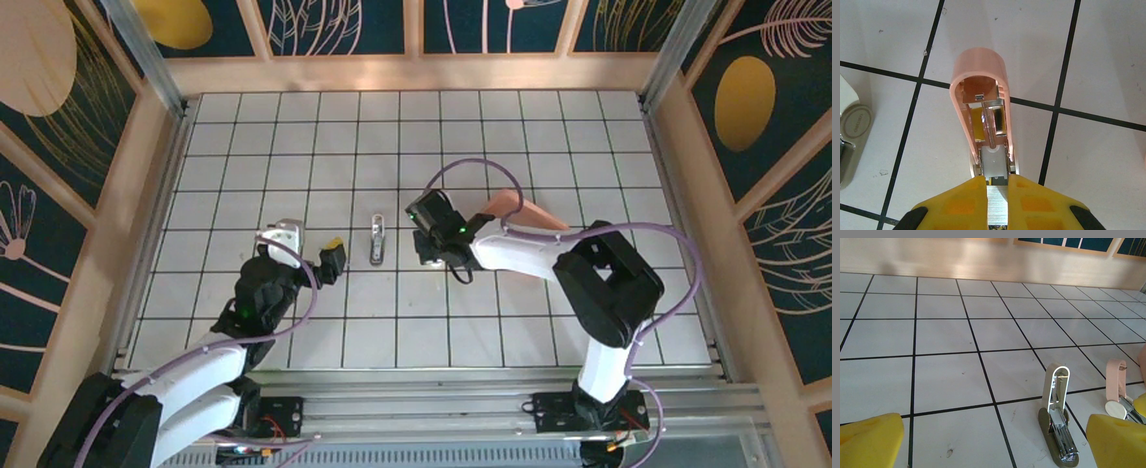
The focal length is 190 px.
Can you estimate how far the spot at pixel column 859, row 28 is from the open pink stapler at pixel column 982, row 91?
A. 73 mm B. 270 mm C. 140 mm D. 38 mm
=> C. 140 mm
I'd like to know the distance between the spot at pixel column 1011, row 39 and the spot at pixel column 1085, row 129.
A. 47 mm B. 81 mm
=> B. 81 mm
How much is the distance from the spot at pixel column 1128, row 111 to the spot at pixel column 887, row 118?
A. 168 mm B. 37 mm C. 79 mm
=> A. 168 mm
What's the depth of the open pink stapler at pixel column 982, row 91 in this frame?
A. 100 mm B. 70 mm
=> B. 70 mm
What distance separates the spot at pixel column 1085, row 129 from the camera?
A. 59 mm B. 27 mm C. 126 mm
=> C. 126 mm
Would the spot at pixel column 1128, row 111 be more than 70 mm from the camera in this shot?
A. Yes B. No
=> A. Yes
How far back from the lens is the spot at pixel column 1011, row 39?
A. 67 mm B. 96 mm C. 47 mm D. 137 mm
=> D. 137 mm
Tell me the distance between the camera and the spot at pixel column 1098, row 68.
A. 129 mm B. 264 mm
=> A. 129 mm
